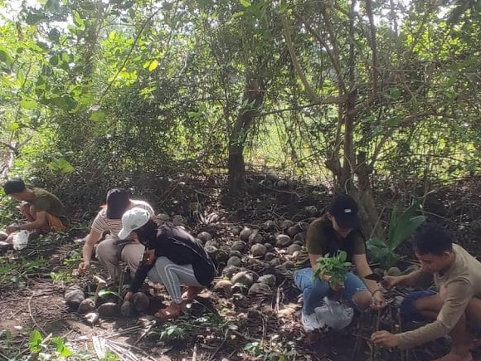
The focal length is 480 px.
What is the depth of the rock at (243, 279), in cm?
402.7
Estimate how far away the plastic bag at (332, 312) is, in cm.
315.8
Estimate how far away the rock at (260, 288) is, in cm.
390.6
